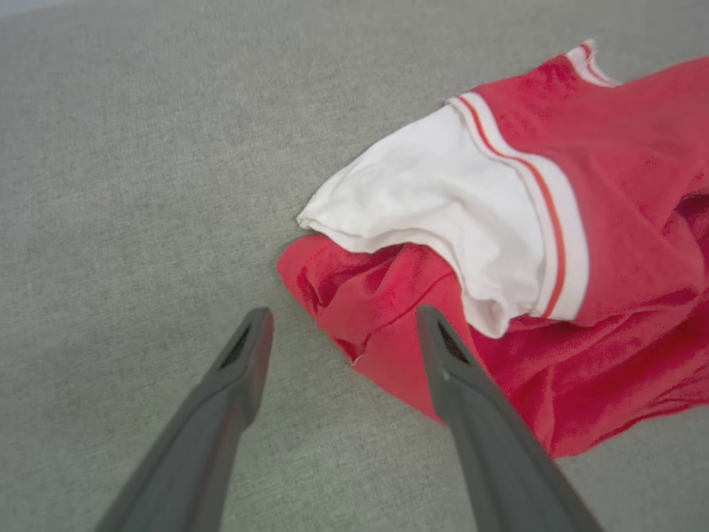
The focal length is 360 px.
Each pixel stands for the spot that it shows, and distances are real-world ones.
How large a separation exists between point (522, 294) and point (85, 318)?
203 mm

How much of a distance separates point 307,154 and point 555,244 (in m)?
0.133

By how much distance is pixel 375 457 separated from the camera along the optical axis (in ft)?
0.557

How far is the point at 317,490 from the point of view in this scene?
16.6 centimetres

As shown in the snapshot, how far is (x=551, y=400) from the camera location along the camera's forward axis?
16.0 centimetres

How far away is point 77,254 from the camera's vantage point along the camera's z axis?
0.182 m

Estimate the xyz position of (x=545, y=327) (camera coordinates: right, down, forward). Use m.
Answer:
(0.088, 0.028, 0.167)

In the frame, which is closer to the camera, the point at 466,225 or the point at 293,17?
the point at 466,225

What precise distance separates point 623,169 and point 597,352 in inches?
3.19

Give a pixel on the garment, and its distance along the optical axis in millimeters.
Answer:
(617,222), 143 millimeters

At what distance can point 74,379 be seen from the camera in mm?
167

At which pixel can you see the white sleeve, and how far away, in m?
(440, 199), 0.156 m

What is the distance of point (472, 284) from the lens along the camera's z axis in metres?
0.151

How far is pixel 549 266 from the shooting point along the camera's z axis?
0.472 ft

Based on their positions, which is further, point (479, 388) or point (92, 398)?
point (92, 398)

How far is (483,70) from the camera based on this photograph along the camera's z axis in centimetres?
22.6

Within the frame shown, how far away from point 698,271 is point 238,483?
8.34 inches

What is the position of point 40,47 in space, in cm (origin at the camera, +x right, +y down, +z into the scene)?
(-20.8, -14.4, 22.2)
